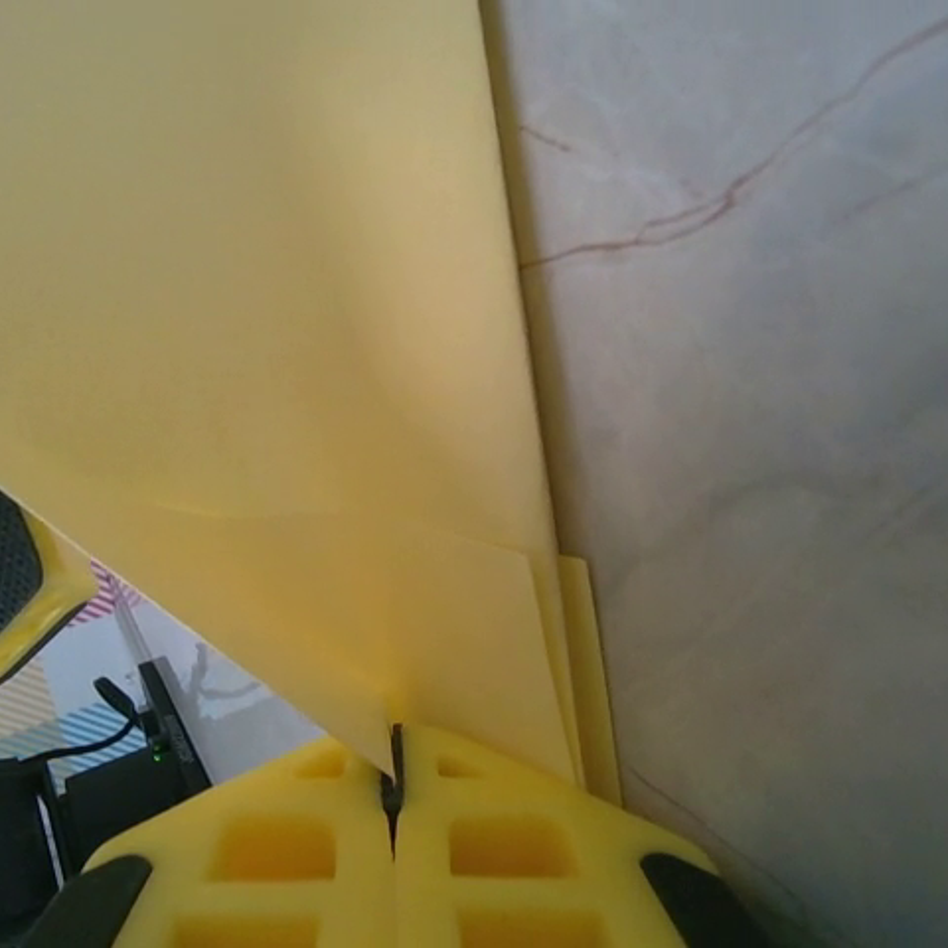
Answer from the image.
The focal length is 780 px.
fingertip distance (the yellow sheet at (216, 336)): 0.054 meters
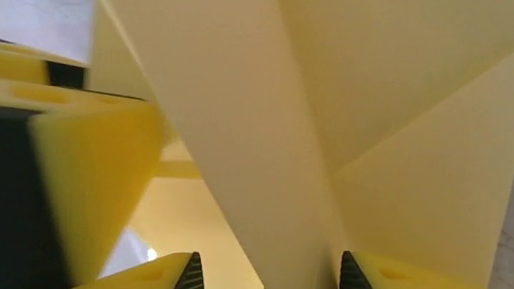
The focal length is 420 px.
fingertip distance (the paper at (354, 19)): 0.059 meters
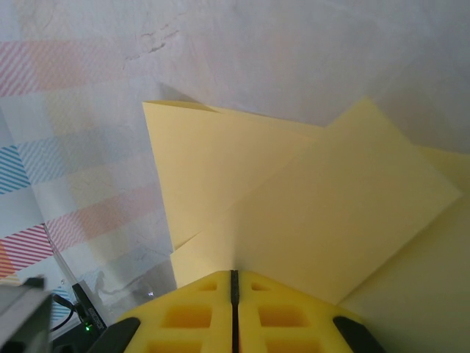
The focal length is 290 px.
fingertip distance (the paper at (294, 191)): 0.044 meters
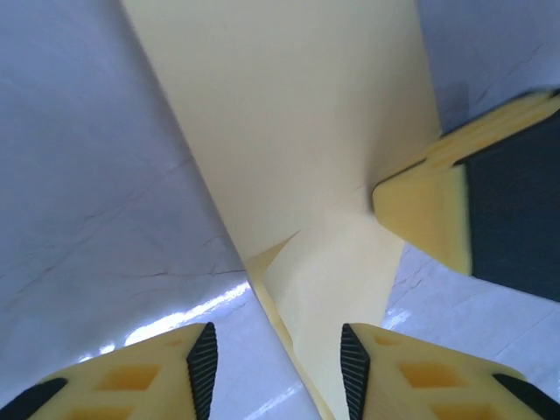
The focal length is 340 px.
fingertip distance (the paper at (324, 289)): 0.044 meters
